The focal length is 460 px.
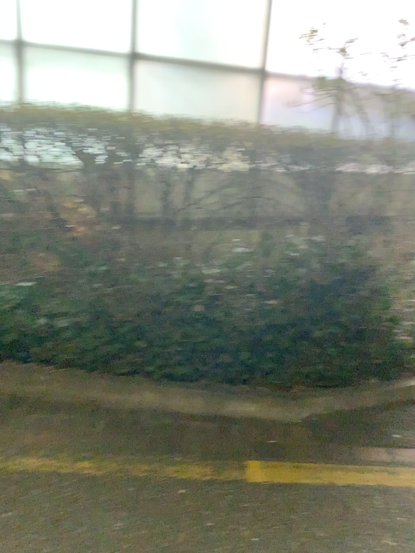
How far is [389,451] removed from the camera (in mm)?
2371

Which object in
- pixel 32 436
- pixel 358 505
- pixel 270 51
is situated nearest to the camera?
pixel 358 505

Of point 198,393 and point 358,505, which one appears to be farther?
point 198,393

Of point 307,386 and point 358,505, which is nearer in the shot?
point 358,505

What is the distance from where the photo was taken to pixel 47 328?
105 inches

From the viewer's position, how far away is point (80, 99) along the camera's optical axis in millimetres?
3186

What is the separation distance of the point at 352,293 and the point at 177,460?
123cm

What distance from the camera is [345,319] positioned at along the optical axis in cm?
253

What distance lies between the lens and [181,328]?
2.54m

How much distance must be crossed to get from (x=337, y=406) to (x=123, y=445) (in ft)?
3.99

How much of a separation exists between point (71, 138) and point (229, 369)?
1476mm

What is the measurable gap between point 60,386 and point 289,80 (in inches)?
110

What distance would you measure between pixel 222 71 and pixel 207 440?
2.62m

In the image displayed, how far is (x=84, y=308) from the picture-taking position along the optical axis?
2576 mm

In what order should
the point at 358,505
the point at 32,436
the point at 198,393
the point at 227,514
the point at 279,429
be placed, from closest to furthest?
the point at 227,514, the point at 358,505, the point at 32,436, the point at 279,429, the point at 198,393

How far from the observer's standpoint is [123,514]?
183 cm

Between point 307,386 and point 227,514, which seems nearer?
point 227,514

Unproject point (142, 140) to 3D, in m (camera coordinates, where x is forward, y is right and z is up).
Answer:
(2.17, -0.30, 0.62)

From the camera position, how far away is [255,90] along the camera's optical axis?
11.7ft

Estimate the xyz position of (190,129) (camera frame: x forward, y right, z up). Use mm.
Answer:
(2180, -78, 668)

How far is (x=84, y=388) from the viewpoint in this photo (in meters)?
2.59

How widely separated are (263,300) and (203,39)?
2.07m

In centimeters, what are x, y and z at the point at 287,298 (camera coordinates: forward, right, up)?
(246, 43, -15)
